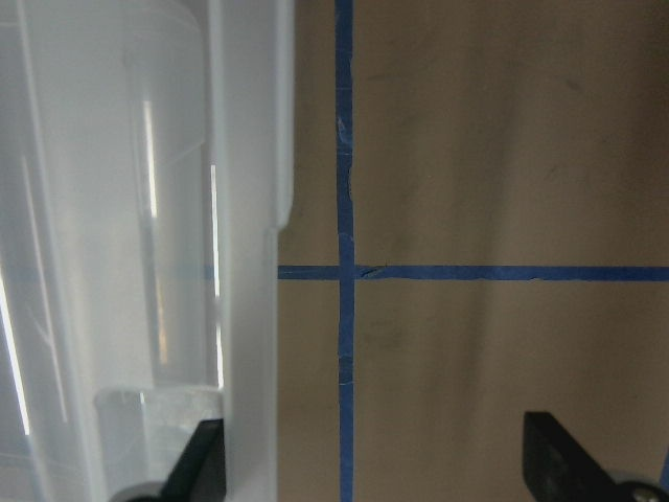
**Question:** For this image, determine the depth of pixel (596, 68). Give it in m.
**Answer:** Looks like 0.271 metres.

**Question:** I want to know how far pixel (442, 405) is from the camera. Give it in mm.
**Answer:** Roughly 344 millimetres from the viewpoint.

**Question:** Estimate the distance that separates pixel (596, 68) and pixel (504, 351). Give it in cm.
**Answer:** About 18.4 centimetres.

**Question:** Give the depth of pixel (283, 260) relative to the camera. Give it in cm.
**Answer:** The camera is 31.5 centimetres from pixel (283, 260).

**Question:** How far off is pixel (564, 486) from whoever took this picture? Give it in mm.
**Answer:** About 120 millimetres.

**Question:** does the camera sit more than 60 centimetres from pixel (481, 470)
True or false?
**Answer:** false

